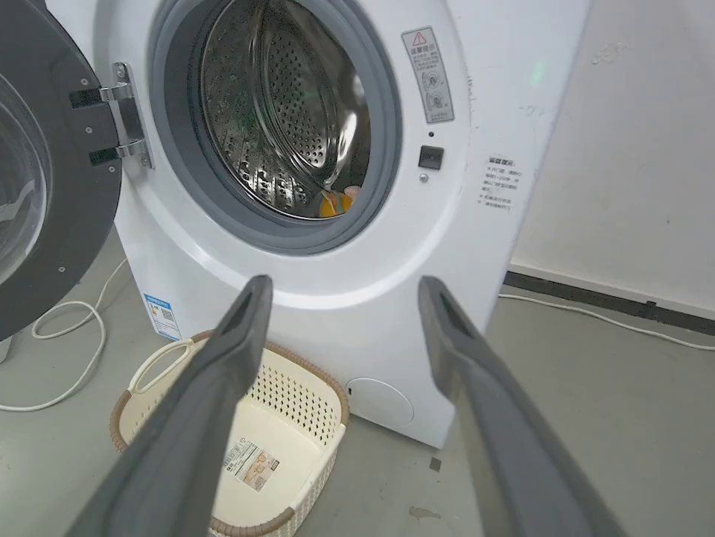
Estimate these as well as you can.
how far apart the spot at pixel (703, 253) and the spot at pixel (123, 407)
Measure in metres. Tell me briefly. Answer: Best guess: 1.127 m.
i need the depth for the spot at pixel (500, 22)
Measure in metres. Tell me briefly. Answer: 0.278 m, roughly.
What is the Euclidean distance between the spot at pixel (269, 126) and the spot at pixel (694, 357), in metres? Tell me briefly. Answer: approx 1.082 m
